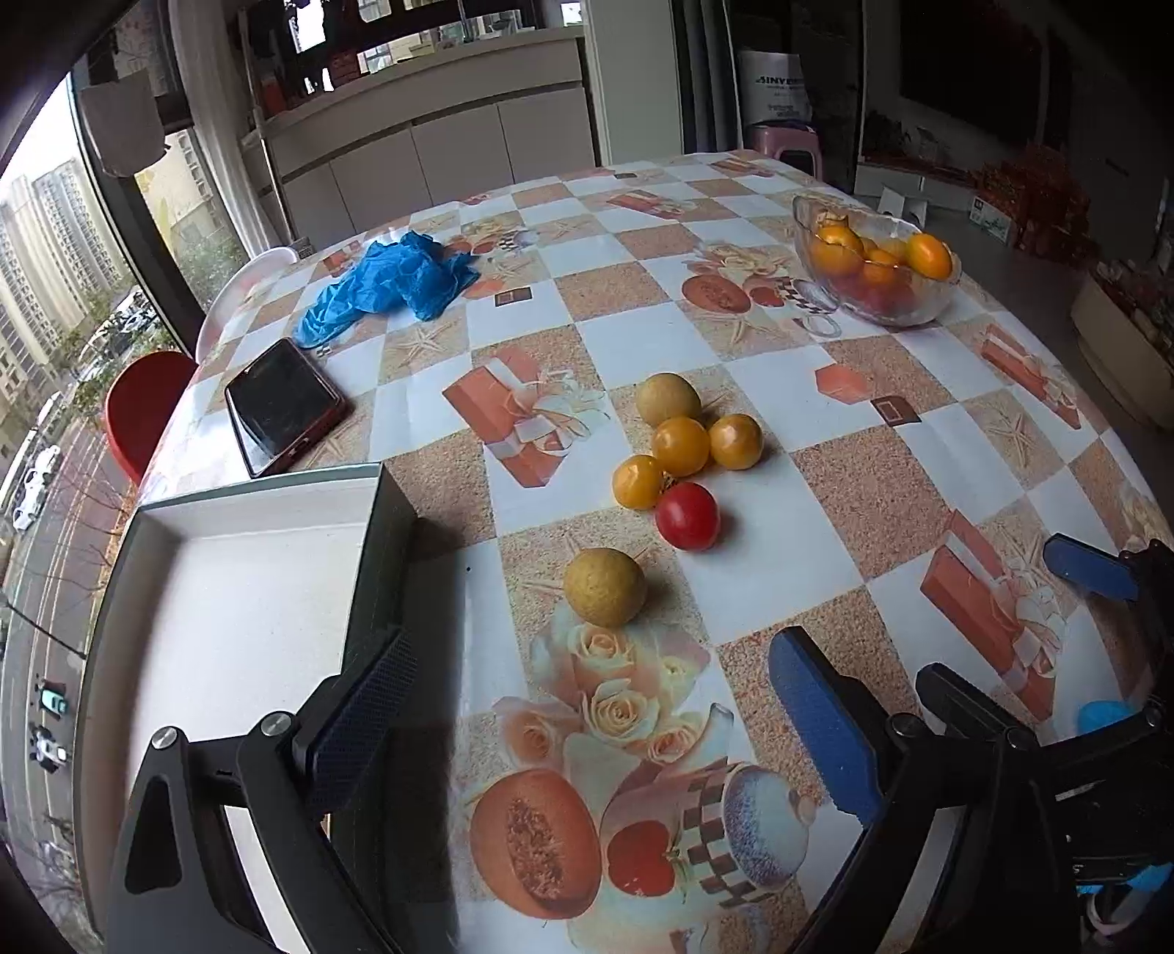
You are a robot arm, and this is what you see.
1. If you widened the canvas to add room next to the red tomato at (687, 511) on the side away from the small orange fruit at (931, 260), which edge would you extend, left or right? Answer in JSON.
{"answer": "left"}
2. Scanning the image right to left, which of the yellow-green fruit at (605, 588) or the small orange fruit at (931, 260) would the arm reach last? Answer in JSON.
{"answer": "the yellow-green fruit"}
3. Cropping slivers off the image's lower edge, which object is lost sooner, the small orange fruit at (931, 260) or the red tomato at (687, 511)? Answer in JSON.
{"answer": "the red tomato"}
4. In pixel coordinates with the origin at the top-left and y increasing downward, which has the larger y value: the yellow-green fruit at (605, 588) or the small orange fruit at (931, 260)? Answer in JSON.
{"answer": "the yellow-green fruit"}
